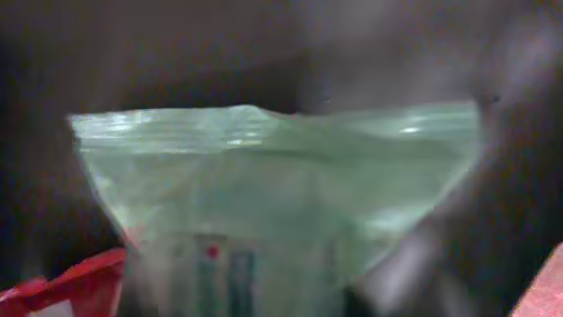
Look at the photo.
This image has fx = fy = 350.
### Estimate the camera's range to the pale green plastic pouch at x=272, y=190. Report lengths in centimetres.
around 8.7 centimetres

### Say the depth of the surface at x=217, y=94. Report lengths in centimetres.
around 9.0 centimetres

### Find the real distance, not the image one, between the surface at x=217, y=94 and the pale green plastic pouch at x=272, y=190. Report lengths in centimetres.
around 2.8 centimetres

### How far would I have to move to get from the surface at x=493, y=240 to the surface at x=100, y=16 in a straight line in centimetres?
around 11.9 centimetres

